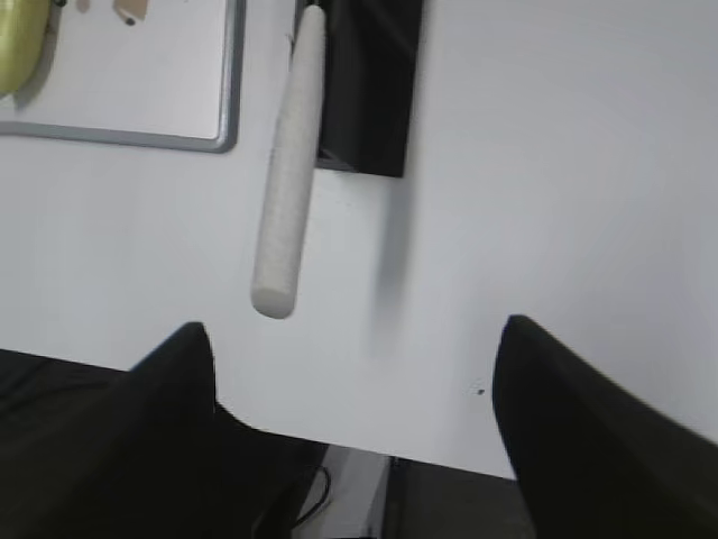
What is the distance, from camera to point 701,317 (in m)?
0.341

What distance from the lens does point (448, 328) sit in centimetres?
36.1

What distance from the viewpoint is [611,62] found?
0.341 m

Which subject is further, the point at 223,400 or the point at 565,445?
the point at 223,400

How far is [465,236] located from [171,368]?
280 millimetres

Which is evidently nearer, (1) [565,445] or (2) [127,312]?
(1) [565,445]

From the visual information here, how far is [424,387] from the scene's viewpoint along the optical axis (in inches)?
14.40

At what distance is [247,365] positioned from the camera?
381mm

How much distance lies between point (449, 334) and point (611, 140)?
0.517 feet

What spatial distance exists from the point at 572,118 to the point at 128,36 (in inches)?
11.66

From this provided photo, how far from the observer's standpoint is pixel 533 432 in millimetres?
103

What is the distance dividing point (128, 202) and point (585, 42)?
0.318 metres

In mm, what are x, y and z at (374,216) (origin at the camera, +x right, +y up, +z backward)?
(9, 22, -363)

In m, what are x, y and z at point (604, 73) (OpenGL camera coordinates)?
(0.150, 0.108, -0.342)

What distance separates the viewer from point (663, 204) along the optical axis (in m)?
0.341

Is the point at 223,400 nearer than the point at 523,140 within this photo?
No

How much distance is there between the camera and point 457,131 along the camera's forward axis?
1.162 ft

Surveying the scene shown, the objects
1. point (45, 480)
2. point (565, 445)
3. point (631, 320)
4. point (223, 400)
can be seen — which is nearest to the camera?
point (45, 480)

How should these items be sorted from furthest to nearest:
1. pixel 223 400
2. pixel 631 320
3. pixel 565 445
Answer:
pixel 223 400, pixel 631 320, pixel 565 445

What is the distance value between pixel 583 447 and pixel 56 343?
404mm

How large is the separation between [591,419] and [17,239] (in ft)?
1.385

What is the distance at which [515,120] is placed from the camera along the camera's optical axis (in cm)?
34.9

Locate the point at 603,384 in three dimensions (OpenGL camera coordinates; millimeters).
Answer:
(39, -22, -90)
